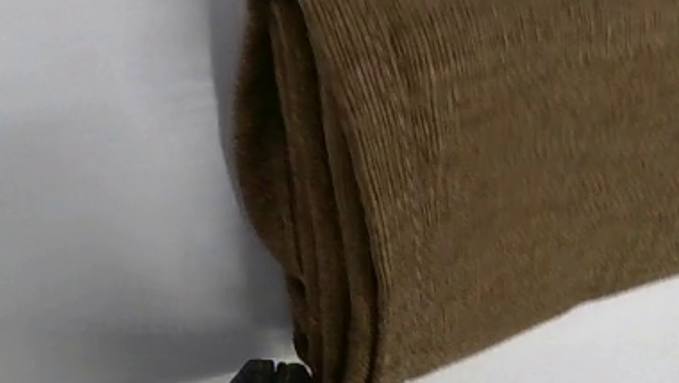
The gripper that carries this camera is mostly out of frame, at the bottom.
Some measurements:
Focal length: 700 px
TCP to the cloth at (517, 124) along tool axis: 1.0 centimetres
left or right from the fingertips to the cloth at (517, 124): right
